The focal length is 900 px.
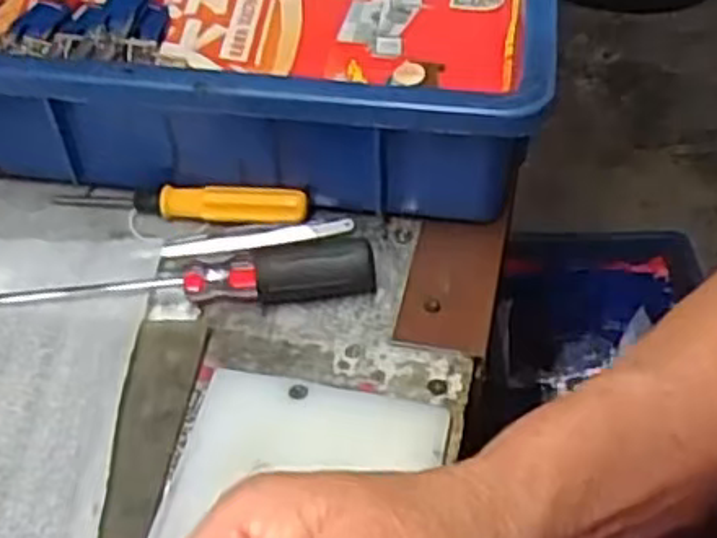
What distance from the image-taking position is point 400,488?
224 millimetres

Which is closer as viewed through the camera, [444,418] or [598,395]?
[598,395]

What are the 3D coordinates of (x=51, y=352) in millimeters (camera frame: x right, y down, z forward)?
(-121, 33, 358)

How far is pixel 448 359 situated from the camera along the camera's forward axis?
36.0 centimetres

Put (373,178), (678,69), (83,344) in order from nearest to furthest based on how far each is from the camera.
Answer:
(83,344) < (373,178) < (678,69)

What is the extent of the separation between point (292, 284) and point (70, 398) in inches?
3.83

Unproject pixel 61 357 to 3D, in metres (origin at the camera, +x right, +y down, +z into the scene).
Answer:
(-0.116, 0.035, 0.355)

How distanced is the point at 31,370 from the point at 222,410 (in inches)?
3.09

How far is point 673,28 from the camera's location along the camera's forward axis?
1861 millimetres

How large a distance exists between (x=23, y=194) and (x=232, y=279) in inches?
5.36

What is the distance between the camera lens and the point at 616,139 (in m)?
1.55

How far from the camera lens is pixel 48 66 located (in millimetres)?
379

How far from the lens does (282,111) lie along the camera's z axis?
14.41 inches

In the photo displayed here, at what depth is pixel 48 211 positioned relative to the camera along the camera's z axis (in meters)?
0.43

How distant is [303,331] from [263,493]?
159 mm

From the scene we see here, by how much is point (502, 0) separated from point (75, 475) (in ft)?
1.24

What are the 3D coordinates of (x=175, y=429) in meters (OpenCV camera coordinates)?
(-0.068, 0.060, 0.337)

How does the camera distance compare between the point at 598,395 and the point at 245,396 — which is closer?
the point at 598,395

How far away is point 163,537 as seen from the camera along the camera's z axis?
30.0 centimetres

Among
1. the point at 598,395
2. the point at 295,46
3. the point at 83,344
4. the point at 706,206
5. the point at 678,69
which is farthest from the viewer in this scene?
the point at 678,69

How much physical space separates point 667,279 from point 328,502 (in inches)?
46.13

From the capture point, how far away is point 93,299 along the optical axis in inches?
14.82

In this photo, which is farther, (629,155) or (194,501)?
(629,155)
